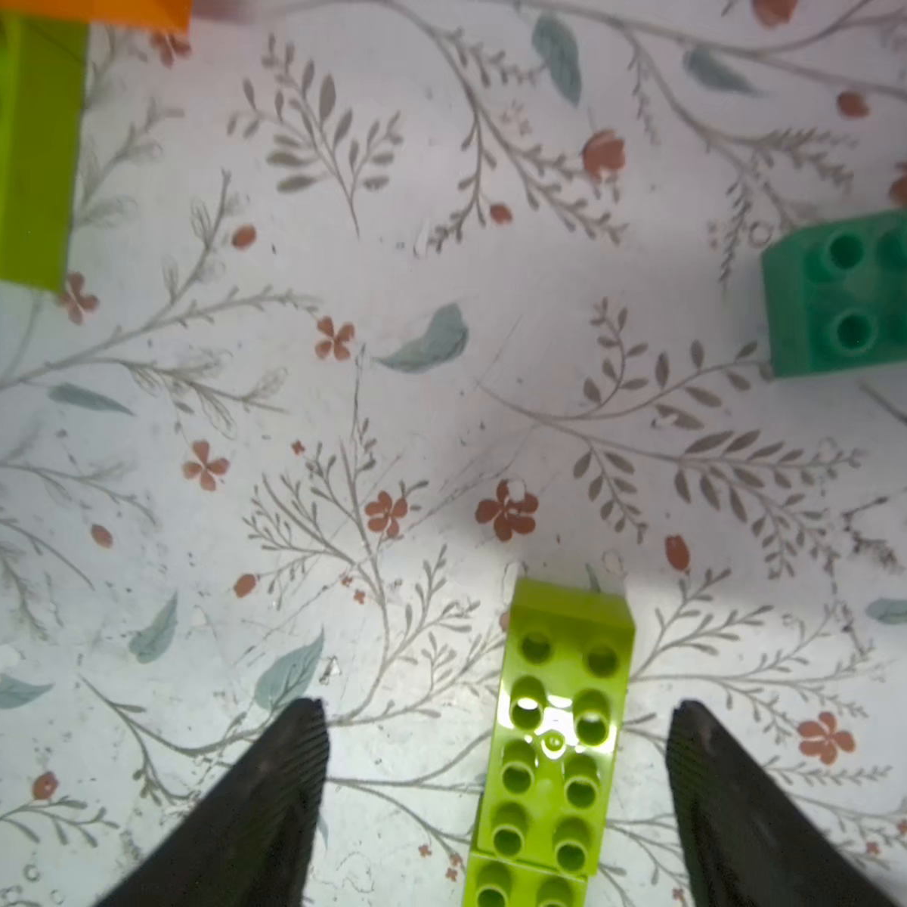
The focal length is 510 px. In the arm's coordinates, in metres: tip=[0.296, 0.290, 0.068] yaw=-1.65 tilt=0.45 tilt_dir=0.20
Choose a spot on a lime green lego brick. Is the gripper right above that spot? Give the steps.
Lime green lego brick: pixel (571, 631)
Where the gripper would land: (517, 655)
Gap right in the picture ≈ 0.014 m
Gap up in the picture ≈ 0.005 m
Picture right, in the arm's axes = (cos(yaw), sin(yaw)) = (cos(-1.65), sin(-1.65)) = (-0.079, -0.997)
Picture up, in the arm's axes = (-sin(yaw), cos(yaw)) = (0.997, -0.079)
Move = gap right × picture right + gap up × picture up = 0.014 × (-0.079, -0.997) + 0.005 × (0.997, -0.079) = (0.004, -0.014) m
Goal = tip + move = (0.296, 0.290) + (0.004, -0.014) = (0.300, 0.276) m
Distance to move = √(0.004² + (-0.014)²) = 0.015 m
Lined up (within 0.02 m)? 0.015 < 0.02, so yes
